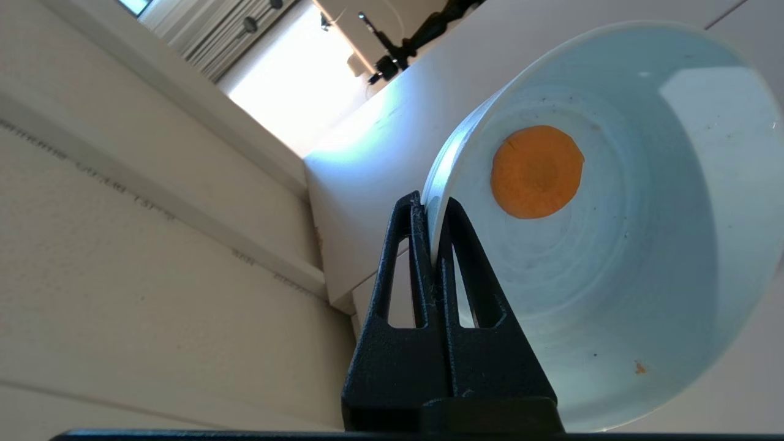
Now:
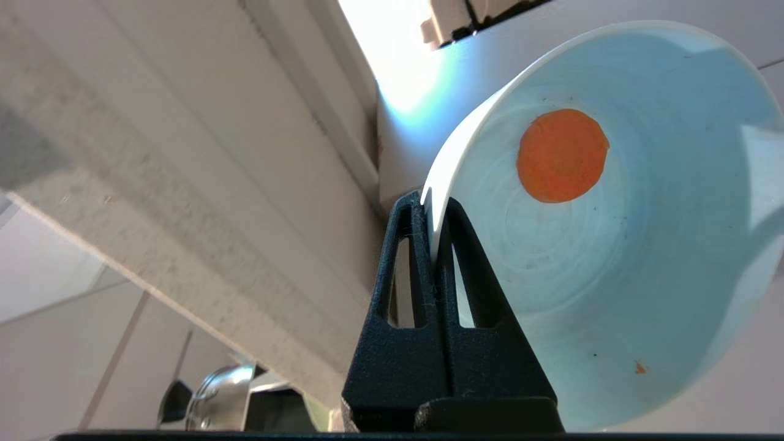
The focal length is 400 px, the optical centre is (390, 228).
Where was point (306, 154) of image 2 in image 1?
[231, 302]
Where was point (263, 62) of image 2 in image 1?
[155, 234]
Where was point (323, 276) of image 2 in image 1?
out of view
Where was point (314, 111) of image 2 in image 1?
[232, 247]
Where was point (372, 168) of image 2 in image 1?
[313, 269]
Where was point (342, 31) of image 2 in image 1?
[248, 134]
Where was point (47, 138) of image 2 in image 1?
out of view
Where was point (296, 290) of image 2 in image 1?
out of view
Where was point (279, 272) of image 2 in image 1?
out of view
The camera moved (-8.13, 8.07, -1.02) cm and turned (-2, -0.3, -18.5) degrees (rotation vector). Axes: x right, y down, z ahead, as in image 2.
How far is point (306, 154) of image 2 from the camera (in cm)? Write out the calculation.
In image 1: (231, 302)
Lens distortion: small
With the camera's turn undone = (231, 302) rotated by (2, 0.3, 18.5) degrees = (221, 234)
Disparity in x = 221 − 306 = -85 px
Pixels from centre = 221 − 390 = -169 px
Depth = (focal length × move right − pixels from centre × move ahead) / disparity = (400 × (-8.13) − (-169) × (-1.02)) / (-85) = (-3252 − 172.38) / (-85) = -3424.38 / (-85) = 40.3 cm
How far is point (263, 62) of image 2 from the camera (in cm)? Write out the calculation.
In image 1: (155, 234)
Lens distortion: small
With the camera's turn undone = (155, 234) rotated by (2, 0.3, 18.5) degrees = (169, 146)
Disparity in x = 169 − 263 = -94 px
Pixels from centre = 169 − 390 = -221 px
Depth = (focal length × move right − pixels from centre × move ahead) / disparity = (400 × (-8.13) − (-221) × (-1.02)) / (-94) = (-3252 − 225.42) / (-94) = -3477.42 / (-94) = 37.0 cm
